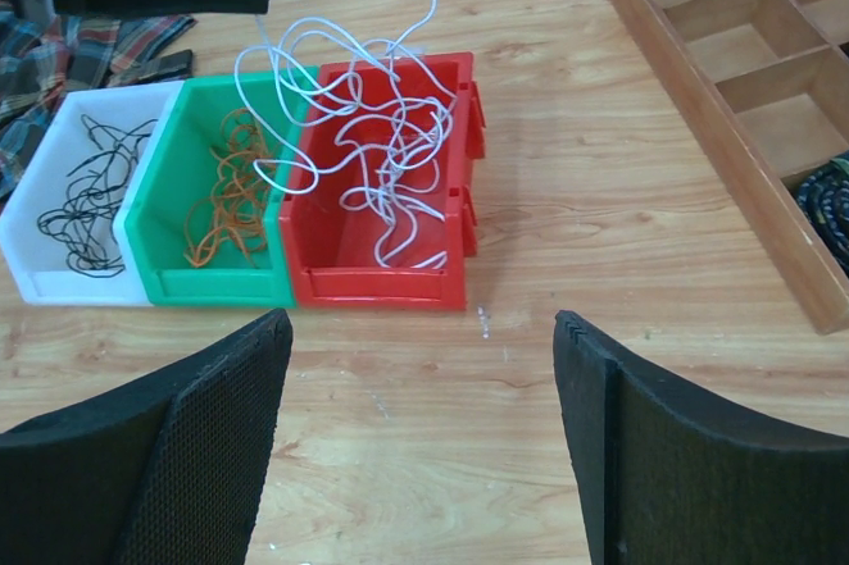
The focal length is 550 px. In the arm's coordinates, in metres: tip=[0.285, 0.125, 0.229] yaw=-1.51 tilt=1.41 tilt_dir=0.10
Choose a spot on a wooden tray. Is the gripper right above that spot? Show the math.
Wooden tray: pixel (743, 17)
Going straight down, the gripper lands at: (515, 467)
Offset right in the picture ~ 0.208 m
Offset up in the picture ~ 0.332 m
Picture right, in the arm's axes = (cos(yaw), sin(yaw)) = (cos(-1.51), sin(-1.51)) = (0.061, -0.998)
Picture up, in the arm's axes = (-sin(yaw), cos(yaw)) = (0.998, 0.061)
Move = offset right * picture right + offset up * picture up = 0.208 * (0.061, -0.998) + 0.332 * (0.998, 0.061) = (0.344, -0.187) m
Goal = tip + move = (0.285, 0.125) + (0.344, -0.187) = (0.629, -0.062) m
Length of the move = sqrt(0.344**2 + (-0.187)**2) = 0.392 m
Lined up (within 0.02 m)? 0.392 >= 0.02, so no
